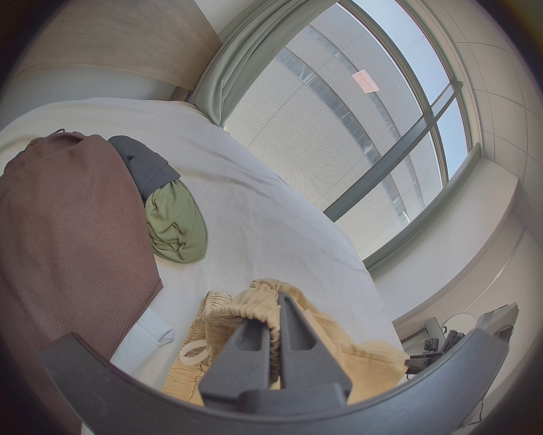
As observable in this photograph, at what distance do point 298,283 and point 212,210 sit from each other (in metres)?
0.27

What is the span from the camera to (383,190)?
4.271ft

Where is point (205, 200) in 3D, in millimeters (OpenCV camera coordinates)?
(-148, -40, 312)

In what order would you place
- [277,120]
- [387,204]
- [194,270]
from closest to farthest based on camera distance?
[194,270]
[277,120]
[387,204]

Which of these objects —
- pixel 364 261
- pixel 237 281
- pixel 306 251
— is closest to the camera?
pixel 237 281

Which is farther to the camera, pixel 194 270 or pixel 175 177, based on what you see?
pixel 175 177

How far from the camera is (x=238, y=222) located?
0.34 metres

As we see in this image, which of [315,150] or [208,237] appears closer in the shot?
[208,237]

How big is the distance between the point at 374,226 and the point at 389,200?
14.54 inches

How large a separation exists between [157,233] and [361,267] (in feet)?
4.20

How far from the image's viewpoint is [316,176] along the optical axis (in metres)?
1.32

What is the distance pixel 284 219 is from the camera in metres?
0.56

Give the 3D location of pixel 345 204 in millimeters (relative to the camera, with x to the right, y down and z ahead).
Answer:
(730, -132, 1364)

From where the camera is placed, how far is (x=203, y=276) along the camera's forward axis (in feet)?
0.66

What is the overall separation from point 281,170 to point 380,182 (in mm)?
1014

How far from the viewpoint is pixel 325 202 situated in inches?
59.20

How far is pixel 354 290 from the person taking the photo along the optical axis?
1.881 ft

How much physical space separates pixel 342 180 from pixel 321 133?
521mm

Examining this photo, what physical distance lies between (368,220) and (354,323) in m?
1.45

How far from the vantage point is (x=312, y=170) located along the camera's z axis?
1280 millimetres

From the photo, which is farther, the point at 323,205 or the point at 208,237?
the point at 323,205

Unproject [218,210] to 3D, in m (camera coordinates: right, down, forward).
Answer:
(-0.120, -0.017, 0.320)

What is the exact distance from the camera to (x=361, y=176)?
4.374ft
